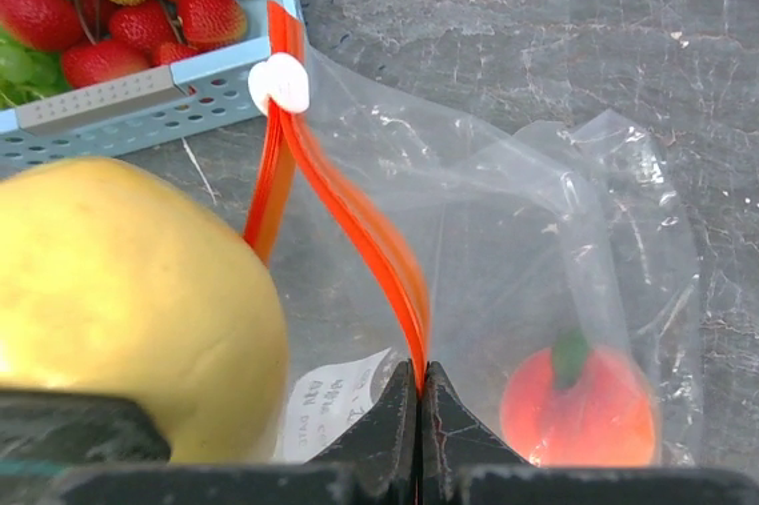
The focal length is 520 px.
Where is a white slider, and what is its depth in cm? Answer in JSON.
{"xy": [280, 77], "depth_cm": 14.3}
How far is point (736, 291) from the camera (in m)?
0.307
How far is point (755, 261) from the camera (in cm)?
30.7
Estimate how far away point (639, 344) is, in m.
0.308
